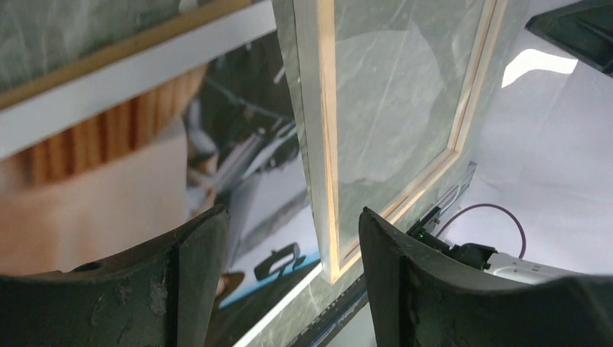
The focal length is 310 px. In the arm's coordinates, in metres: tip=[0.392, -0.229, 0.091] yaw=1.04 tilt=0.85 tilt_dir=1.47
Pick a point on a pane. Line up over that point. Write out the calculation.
Pane: at (405, 39)
Where the gripper would land: (211, 158)
Error right in the picture ≈ 0.217 m
Error up in the picture ≈ 0.045 m
Picture right, in the arm's axes = (cos(yaw), sin(yaw)) = (cos(1.04), sin(1.04)) = (0.506, 0.862)
Picture up, in the arm's axes = (-sin(yaw), cos(yaw)) = (-0.862, 0.506)
Move = error right × picture right + error up × picture up = 0.217 × (0.506, 0.862) + 0.045 × (-0.862, 0.506) = (0.071, 0.210) m
Goal = tip + move = (0.392, -0.229) + (0.071, 0.210) = (0.463, -0.019) m
Length of the move = √(0.071² + 0.210²) = 0.222 m
Lined up before the move (within 0.02 m)? 0.222 ≥ 0.02, so no
